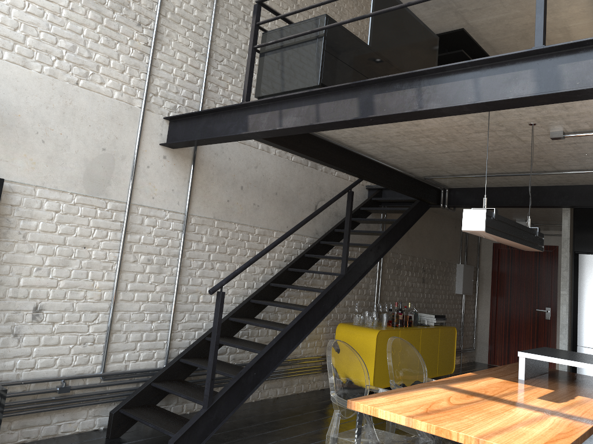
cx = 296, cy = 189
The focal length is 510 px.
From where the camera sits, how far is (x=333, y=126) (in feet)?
10.7

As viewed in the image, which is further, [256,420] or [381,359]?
[381,359]

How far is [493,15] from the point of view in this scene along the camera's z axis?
296 inches

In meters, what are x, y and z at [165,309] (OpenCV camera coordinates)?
(-1.11, 1.02, 4.34)

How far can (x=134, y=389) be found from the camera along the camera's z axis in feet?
13.3

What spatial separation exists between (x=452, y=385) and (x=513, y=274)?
6940mm

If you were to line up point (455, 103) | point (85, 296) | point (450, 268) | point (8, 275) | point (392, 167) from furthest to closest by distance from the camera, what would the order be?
point (450, 268) → point (392, 167) → point (85, 296) → point (8, 275) → point (455, 103)

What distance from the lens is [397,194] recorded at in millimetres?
6511

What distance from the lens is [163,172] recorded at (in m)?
4.34

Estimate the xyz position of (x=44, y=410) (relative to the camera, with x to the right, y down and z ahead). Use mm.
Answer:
(-1733, 1528, 3521)

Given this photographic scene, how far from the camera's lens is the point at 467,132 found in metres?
3.83

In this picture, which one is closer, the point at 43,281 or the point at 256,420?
the point at 43,281

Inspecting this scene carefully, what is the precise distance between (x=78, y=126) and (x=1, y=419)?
6.55 feet

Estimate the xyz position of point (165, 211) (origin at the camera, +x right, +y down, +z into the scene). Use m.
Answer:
(-1.11, 0.19, 4.37)

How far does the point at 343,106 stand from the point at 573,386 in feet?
8.34

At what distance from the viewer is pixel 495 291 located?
31.1 feet

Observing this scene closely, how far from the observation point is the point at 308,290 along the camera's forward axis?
468 cm

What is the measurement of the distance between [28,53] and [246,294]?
285 cm

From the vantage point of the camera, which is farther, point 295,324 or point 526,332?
point 526,332

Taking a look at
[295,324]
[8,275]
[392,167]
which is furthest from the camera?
[392,167]

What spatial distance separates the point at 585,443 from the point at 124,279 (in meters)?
4.50

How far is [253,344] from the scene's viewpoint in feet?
13.8

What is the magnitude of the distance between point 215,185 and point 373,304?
2874 millimetres
